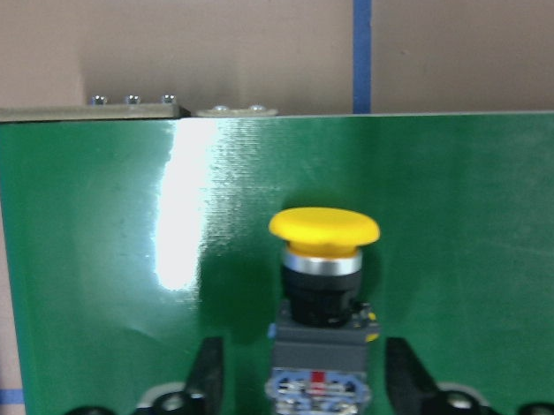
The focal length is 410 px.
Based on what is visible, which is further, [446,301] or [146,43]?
[146,43]

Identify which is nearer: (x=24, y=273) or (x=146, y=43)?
(x=24, y=273)

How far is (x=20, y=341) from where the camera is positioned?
0.582ft

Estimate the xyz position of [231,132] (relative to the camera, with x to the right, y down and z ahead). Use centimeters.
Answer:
(-1.8, -3.0, 16.5)

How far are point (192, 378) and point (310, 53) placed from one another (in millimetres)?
177

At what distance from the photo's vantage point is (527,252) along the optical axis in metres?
0.17

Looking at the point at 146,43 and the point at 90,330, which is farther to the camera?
the point at 146,43

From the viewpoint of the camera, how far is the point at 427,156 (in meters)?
0.17

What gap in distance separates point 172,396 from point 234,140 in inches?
3.81

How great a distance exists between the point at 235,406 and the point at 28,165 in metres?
0.13

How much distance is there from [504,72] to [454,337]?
0.491 feet

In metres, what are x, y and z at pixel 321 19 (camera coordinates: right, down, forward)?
(0.024, -0.103, 0.224)

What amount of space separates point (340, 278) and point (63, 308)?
0.389ft

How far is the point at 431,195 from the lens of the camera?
168mm

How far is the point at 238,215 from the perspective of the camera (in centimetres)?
17.0

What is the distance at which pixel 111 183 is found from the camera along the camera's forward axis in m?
0.17

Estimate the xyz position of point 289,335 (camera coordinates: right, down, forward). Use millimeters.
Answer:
(5, 48, 153)

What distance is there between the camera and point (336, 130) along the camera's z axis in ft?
0.54

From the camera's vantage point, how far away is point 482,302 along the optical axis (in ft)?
0.57

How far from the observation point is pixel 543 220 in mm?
169

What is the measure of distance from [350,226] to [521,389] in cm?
10.9
